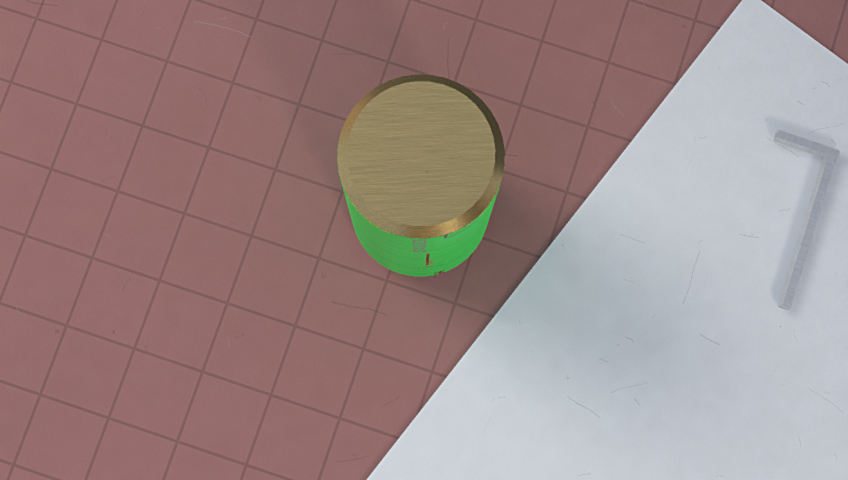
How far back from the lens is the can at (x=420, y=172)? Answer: In this image, the depth of the can at (x=420, y=172) is roughly 500 mm.
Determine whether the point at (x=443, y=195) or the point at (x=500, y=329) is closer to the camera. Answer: Comparing how far the point at (x=443, y=195) and the point at (x=500, y=329) are from the camera, the nearer is the point at (x=443, y=195).
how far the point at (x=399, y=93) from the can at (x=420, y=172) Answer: The point at (x=399, y=93) and the can at (x=420, y=172) are 33 mm apart.
